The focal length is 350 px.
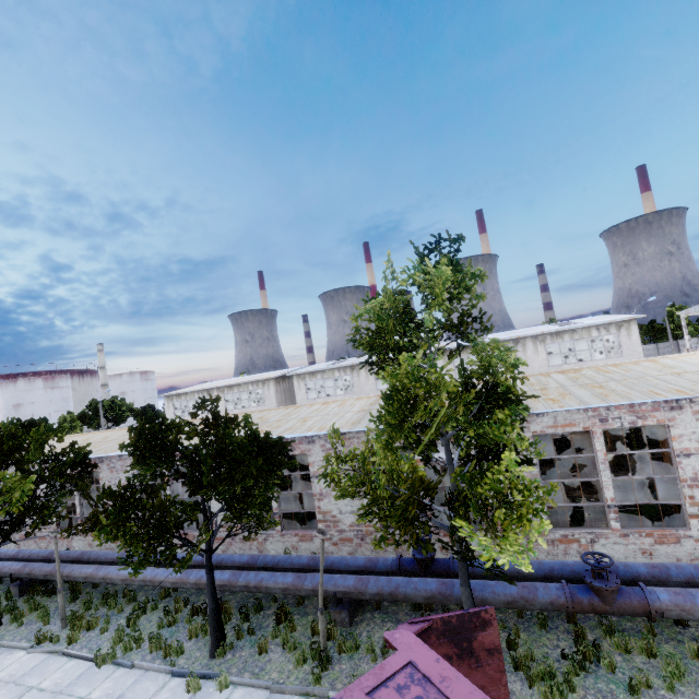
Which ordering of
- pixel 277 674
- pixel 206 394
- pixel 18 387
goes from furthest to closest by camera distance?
pixel 18 387 → pixel 206 394 → pixel 277 674

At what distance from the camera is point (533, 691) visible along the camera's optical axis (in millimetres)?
7387

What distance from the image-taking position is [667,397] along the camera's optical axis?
10406 mm

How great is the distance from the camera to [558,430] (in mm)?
11320

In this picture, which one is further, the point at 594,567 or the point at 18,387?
the point at 18,387

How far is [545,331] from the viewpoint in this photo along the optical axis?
30.9 m

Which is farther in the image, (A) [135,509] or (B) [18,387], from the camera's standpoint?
(B) [18,387]

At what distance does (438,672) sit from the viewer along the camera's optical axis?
183 inches

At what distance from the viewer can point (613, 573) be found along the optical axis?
329 inches

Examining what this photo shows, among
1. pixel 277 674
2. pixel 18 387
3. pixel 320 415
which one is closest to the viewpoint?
pixel 277 674

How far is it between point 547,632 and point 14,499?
648 inches

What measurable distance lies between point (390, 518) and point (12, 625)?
15453mm

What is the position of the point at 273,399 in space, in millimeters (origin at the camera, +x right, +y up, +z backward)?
(-8715, -5705, -40125)

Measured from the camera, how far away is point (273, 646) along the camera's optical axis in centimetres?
984

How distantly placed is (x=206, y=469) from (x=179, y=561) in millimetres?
2250

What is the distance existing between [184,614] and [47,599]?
24.0ft

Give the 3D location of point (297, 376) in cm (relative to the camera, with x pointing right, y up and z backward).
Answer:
(-582, -300, -3919)

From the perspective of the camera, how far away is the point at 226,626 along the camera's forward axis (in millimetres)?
10969

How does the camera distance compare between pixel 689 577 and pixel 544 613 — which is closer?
pixel 689 577

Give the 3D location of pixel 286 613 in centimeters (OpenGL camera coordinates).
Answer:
(-187, -785, -1041)

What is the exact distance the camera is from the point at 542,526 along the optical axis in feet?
21.0

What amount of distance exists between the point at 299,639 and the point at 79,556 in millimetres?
11629

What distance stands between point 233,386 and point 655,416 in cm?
3912
